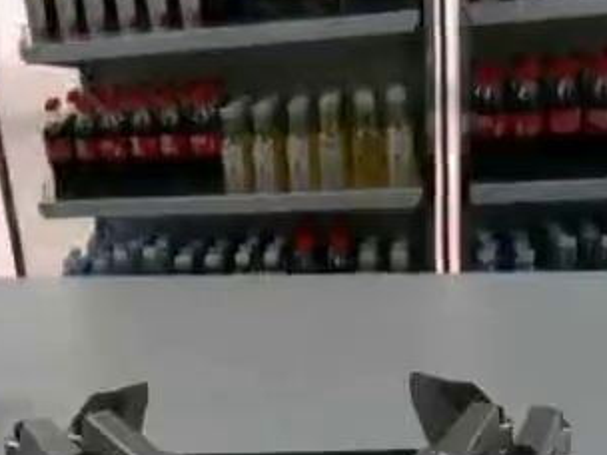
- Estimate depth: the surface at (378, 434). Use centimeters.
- Roughly 41.1 cm.
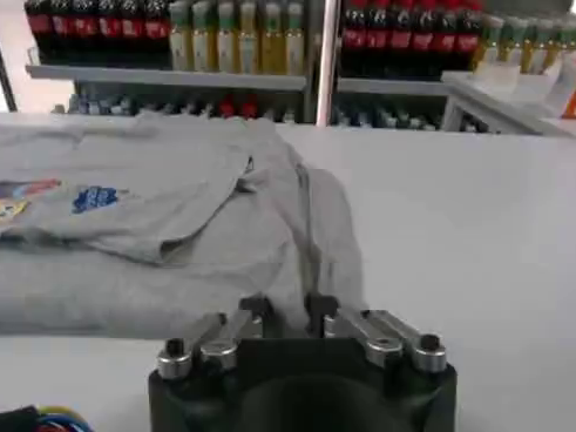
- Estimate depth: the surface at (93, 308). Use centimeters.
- Roughly 22.3 cm.
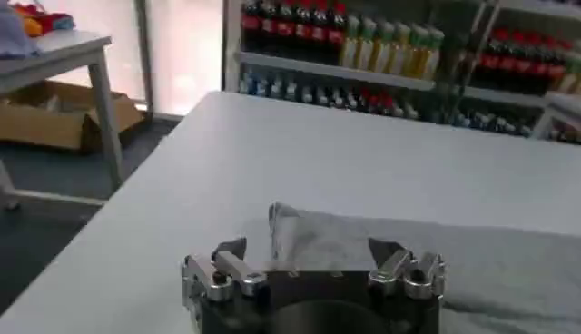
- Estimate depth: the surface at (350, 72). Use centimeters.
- Roughly 128.9 cm.
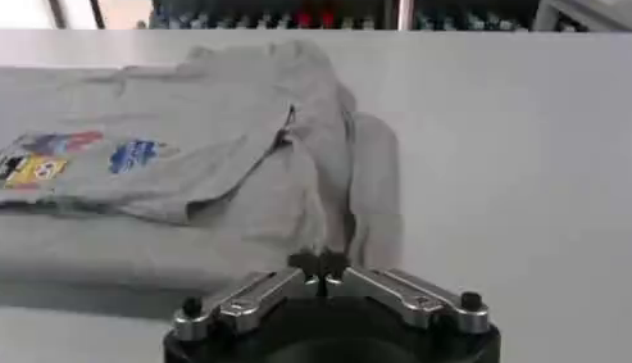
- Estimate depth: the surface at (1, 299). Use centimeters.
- Roughly 24.3 cm.
